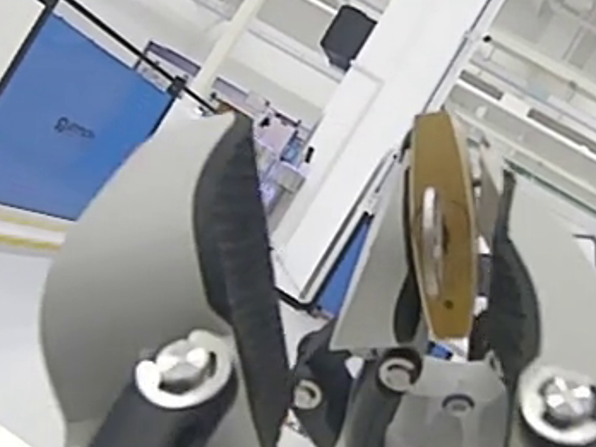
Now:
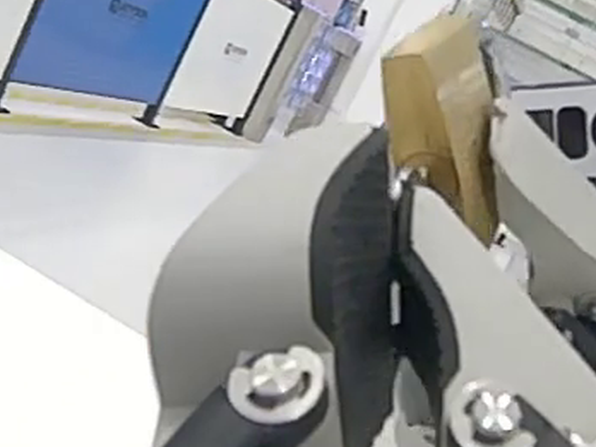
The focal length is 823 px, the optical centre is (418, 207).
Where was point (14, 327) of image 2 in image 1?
out of view
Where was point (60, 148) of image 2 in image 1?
out of view
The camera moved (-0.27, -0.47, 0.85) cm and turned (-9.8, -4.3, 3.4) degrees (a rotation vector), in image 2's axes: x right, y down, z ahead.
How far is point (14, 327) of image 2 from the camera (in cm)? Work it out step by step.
In image 1: out of view, so can't triangulate
Depth by eye ≈ 63.6 cm
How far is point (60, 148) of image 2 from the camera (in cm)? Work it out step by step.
In image 1: out of view, so can't triangulate
Depth by eye ≈ 330.6 cm
